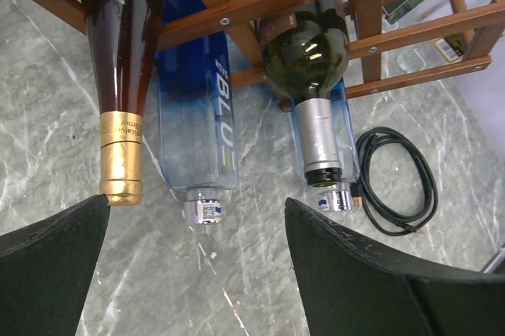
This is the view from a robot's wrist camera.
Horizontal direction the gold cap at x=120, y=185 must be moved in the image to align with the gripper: right.
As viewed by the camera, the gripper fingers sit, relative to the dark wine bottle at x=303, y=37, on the left.
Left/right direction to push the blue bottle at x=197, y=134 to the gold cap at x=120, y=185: left.
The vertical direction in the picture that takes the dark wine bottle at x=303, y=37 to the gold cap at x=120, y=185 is down.
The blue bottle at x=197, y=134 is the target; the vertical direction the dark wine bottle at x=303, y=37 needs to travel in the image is down.
